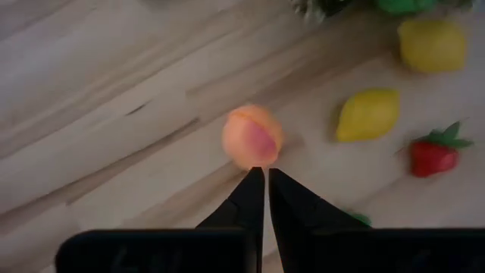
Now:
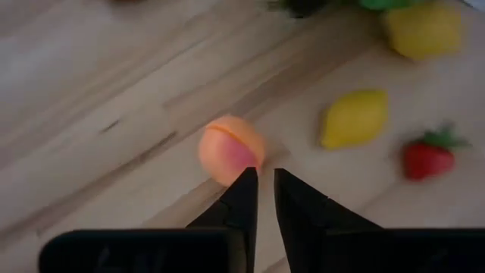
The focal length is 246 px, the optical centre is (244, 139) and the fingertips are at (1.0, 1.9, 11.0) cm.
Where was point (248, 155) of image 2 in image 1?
[269, 142]
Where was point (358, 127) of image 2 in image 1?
[371, 123]
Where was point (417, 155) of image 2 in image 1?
[422, 153]
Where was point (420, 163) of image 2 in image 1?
[425, 161]
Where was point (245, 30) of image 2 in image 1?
[267, 27]
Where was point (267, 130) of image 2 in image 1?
[285, 120]
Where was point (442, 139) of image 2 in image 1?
[446, 138]
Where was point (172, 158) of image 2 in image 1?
[195, 141]
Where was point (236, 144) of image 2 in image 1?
[258, 131]
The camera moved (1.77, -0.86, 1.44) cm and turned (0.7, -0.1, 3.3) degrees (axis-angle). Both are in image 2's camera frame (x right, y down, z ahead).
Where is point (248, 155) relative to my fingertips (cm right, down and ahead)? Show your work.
Same point in image 1: (269, 142)
Lens distortion: small
Corrected for the turn = (269, 142) rotated by (-0.7, 0.1, -3.3) degrees = (270, 144)
Disparity in x = 270 - 248 = 22 px
Pixels from centre = 270 - 244 = 26 px
Depth = (focal length * move right - pixels from centre * move ahead) / disparity = (246 * 1.77 - 26 * 1.44) / 22 = (435.42 - 37.44) / 22 = 397.98 / 22 = 18.1 cm
Right of the camera = (x - centre x) * depth / focal length = (248 - 244) * 18.1 / 246 = 0.3 cm
Down from the camera = (y - centre y) * depth / focal length = (155 - 139) * 18.1 / 246 = 1.2 cm
Offset = (right, down, depth) - fingertips = (0.3, 1.2, 18.1) - (1.0, 1.9, 11.0) = (-0.7, -0.7, 7.1) cm
Is that point where the fingertips would close? no
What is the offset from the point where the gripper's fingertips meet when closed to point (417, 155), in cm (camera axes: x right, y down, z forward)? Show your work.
Same point in image 1: (422, 153)
Lens distortion: small, but the point shifts too little to triangulate reliably
Estimated depth: about 20.4 cm
Right of the camera: about 14.6 cm
Down from the camera: about 1.3 cm
Offset = (right, down, depth) - fingertips = (14.6, 1.3, 20.4) - (1.0, 1.9, 11.0) = (13.6, -0.6, 9.4) cm
Is that point where the fingertips would close? no
